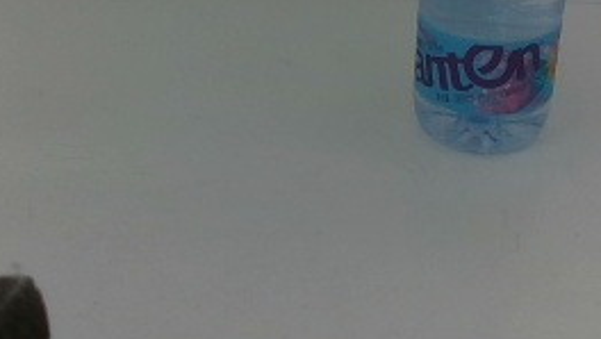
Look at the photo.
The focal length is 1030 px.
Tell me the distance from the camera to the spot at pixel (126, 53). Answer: I'd estimate 22.1 inches.
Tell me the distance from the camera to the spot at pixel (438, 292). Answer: I'd estimate 15.7 inches.
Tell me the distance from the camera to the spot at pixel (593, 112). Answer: I'd estimate 20.3 inches.
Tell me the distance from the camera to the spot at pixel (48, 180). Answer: I'd estimate 18.1 inches.
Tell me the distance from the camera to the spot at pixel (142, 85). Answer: I'd estimate 21.0 inches.
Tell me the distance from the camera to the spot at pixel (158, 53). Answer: I'd estimate 22.2 inches.
